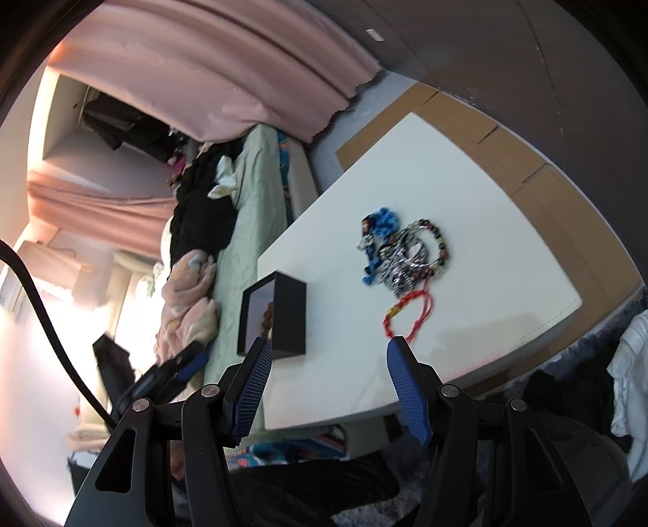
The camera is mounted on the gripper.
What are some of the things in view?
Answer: Bracelets, a white table, a small black box, pink curtains, a bed, clothes and cardboard
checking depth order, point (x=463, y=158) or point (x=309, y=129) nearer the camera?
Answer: point (x=463, y=158)
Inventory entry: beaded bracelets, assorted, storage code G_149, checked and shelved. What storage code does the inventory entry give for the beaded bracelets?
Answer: G_149
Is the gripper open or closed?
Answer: The gripper is open, with a wide gap between its two fingers.
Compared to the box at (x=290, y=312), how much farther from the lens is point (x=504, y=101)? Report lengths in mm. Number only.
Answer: 123
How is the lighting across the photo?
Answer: It is uneven, with bright light at the left and darker areas along the right and bottom.
